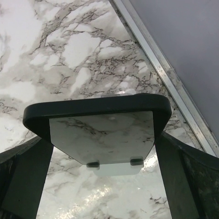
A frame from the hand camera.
In the comparison between the black phone seen at <101, 123> and the white phone stand seen at <114, 170>, the closer to the camera is the black phone.
In terms of distance to the camera, between the spot at <111, 66> and the spot at <12, 210> the larger belongs to the spot at <111, 66>.
The distance between the lens and the spot at <53, 78> is 25.6 cm.
The additional distance from the camera to the spot at <89, 160>, beyond the spot at <15, 204>, is 8.4 cm.
In this image, the depth of the spot at <188, 96> is roughly 26.6 cm.
The actual distance between the black phone seen at <101, 123> and the spot at <188, 96> is close to 21.9 cm.
